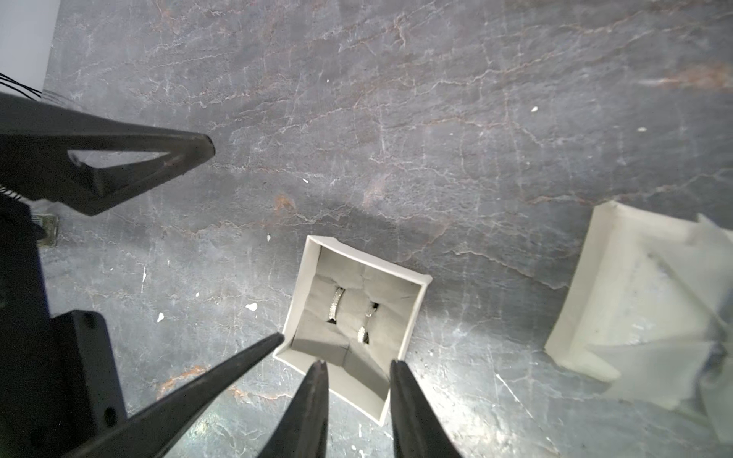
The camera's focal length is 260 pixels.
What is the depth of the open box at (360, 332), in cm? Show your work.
True size ≈ 7.5 cm
Edges: (289, 309), (408, 348)
Apparent size = √((408 - 289)² + (348 - 309)²) = 125 px
Depth = focal length × true size / apparent size = 260 × 7.5 / 125 = 15.6 cm
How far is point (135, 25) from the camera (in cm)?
29.5
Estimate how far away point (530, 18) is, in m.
0.144
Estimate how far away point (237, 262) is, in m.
0.217
